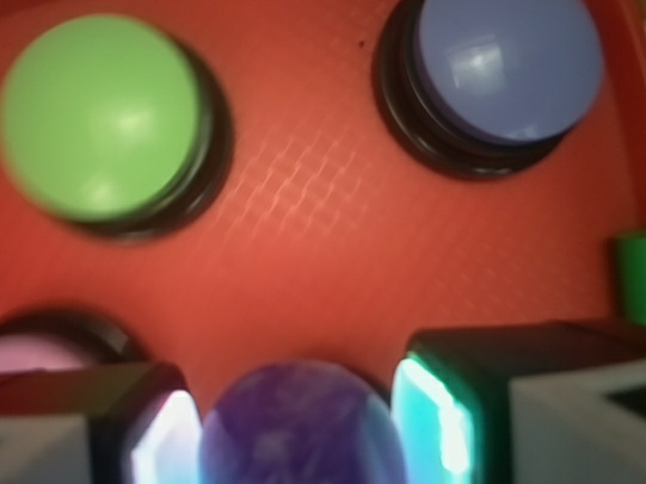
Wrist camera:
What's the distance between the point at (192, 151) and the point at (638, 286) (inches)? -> ~7.5 inches
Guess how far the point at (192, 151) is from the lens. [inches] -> ~5.4 inches
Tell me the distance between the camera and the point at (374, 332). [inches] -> ~6.7 inches
